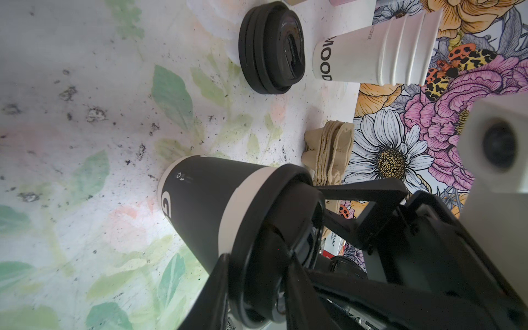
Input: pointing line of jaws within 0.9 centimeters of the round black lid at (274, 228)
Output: no
